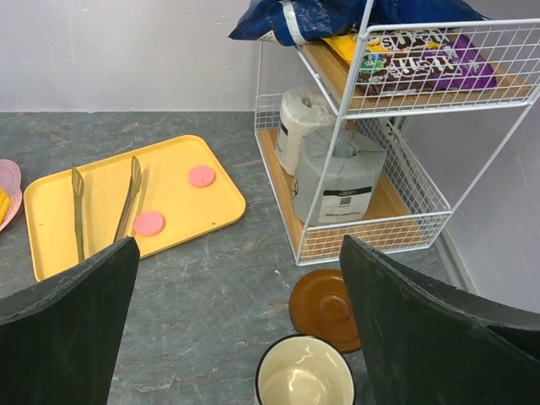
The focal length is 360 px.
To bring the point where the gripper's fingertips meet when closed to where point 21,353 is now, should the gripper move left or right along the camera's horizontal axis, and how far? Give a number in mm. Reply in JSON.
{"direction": "left", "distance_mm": 36}

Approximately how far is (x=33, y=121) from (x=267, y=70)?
0.472 metres

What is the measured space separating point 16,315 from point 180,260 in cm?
43.6

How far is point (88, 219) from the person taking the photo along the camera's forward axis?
52.8 cm

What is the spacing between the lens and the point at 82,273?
101 millimetres

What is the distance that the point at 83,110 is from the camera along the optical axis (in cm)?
71.5

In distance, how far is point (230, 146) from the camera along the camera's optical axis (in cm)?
66.7

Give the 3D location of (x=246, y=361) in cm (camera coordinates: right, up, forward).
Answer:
(-2.7, -18.2, 41.4)

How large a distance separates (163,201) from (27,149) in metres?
0.296

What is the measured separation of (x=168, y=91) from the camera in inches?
27.73

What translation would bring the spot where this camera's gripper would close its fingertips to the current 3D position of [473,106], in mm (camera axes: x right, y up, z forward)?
(204, 108, 205)

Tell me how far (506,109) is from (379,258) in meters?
0.439

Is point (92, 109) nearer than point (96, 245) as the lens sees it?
No

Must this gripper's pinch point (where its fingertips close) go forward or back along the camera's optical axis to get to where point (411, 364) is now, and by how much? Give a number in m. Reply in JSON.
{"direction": "back", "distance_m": 0.057}

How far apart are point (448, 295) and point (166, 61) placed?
2.231 ft

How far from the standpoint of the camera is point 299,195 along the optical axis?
1.677 feet

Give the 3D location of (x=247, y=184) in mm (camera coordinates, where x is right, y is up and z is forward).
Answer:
(-38, 30, 603)

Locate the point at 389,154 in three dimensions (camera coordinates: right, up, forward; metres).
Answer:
(0.196, 0.079, 0.616)

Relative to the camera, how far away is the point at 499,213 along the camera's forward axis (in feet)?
1.601

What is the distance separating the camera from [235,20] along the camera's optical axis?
62.0 centimetres

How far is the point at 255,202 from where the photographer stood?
1.894ft

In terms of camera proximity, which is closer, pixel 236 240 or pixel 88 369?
pixel 88 369

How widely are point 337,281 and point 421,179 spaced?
0.201 meters

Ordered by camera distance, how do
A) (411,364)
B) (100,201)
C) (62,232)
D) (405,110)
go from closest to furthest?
(411,364) < (405,110) < (62,232) < (100,201)

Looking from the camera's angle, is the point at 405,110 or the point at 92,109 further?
the point at 92,109

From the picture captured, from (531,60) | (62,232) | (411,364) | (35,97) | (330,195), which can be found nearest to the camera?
(411,364)

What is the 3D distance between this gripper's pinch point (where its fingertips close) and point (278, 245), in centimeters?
38.0
